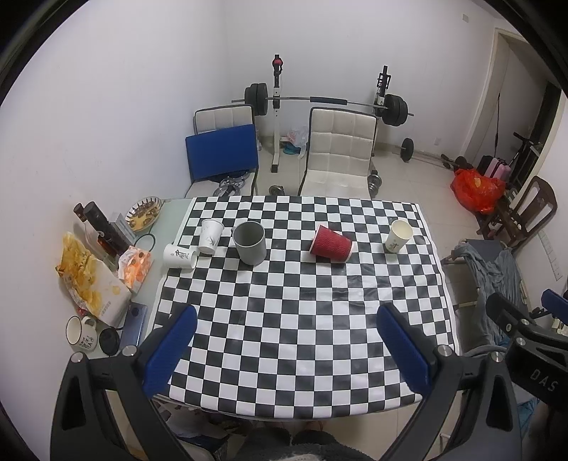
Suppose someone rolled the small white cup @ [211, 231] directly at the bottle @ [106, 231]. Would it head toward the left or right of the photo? Left
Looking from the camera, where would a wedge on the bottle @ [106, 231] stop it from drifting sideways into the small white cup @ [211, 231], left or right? Right
